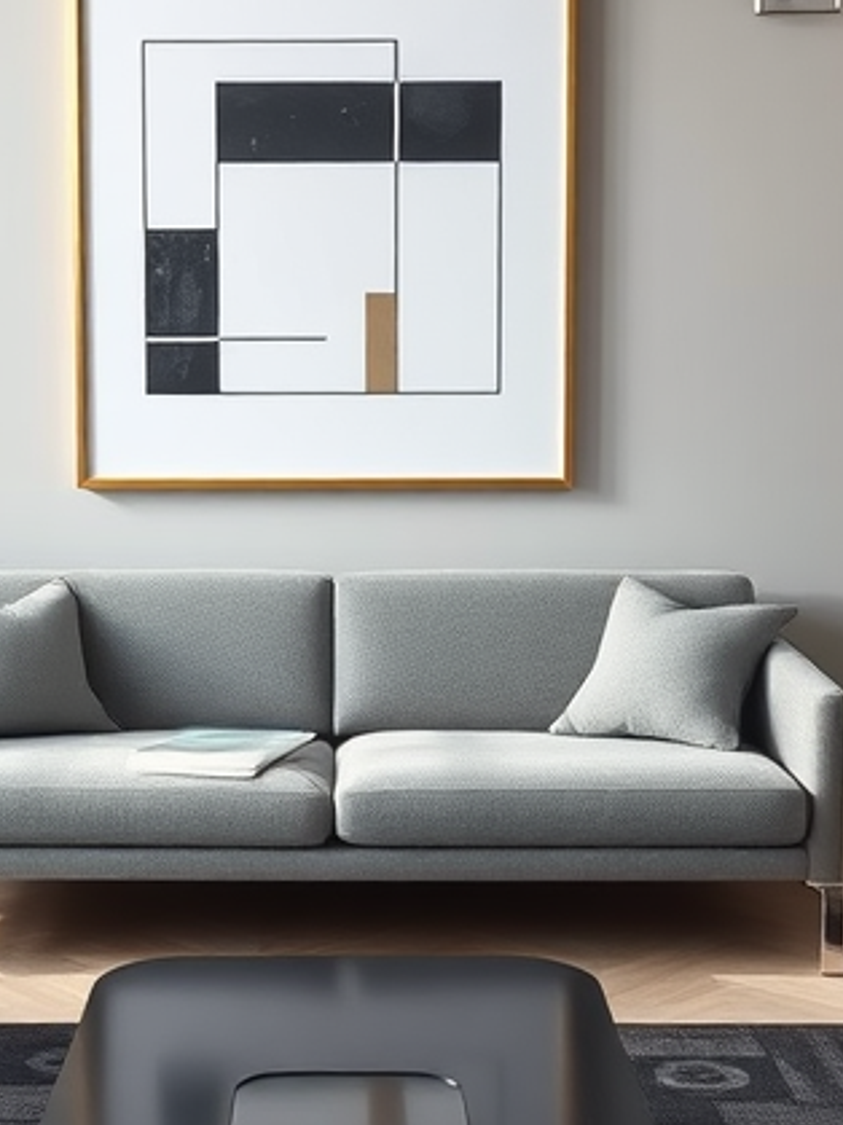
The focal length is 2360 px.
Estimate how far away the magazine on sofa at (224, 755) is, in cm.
469.1
